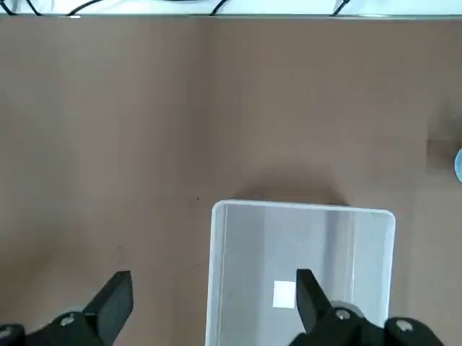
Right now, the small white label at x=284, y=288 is 34.9 centimeters from the gripper tips.
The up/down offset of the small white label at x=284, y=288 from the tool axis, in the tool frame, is 17.0 centimeters down.
